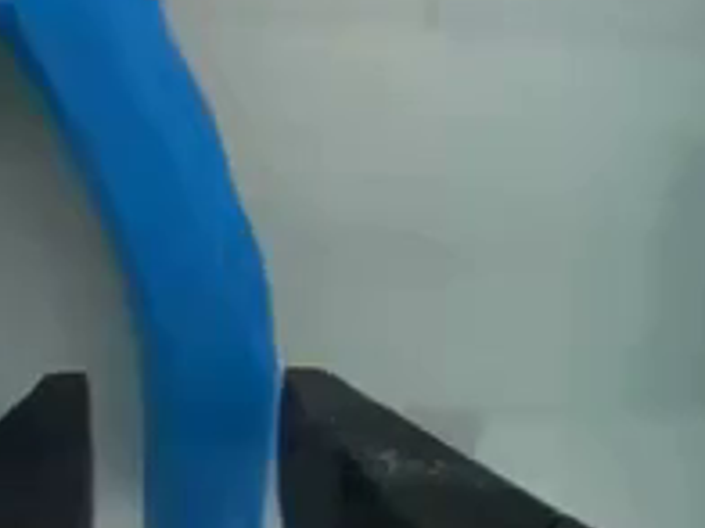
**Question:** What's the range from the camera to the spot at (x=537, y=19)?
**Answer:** It's about 13.2 centimetres away.

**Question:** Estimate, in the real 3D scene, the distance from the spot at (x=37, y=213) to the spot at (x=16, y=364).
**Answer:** The distance is about 1.7 centimetres.

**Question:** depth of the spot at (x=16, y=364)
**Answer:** Close to 12.3 centimetres.

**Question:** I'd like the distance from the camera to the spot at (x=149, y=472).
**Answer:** Its depth is about 11.5 centimetres.

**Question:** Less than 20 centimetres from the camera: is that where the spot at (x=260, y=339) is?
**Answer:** yes

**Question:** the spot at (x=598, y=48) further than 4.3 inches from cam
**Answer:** yes

